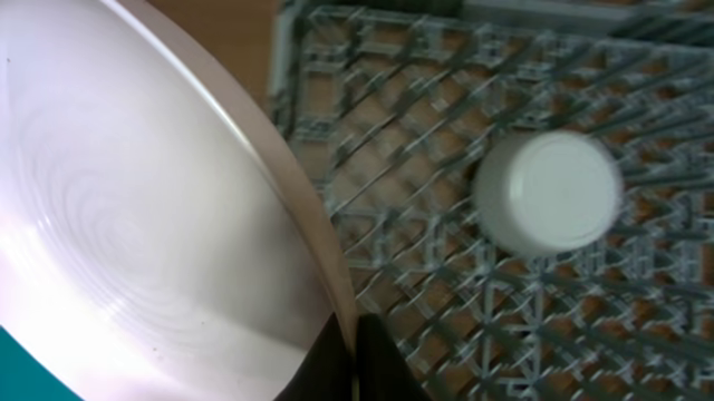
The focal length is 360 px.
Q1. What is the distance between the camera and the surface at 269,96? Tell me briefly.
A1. Roughly 374 mm.

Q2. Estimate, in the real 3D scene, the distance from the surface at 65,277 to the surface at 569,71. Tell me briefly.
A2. Estimated: 449 mm.

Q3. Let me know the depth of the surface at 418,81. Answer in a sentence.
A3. The camera is 378 mm from the surface at 418,81.

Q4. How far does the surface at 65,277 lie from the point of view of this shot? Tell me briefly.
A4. Roughly 132 mm from the viewpoint.

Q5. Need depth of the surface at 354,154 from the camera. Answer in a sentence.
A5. It's about 371 mm away.

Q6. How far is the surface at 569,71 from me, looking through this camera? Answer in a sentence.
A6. It's 381 mm away.

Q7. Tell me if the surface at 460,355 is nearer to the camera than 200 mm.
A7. no

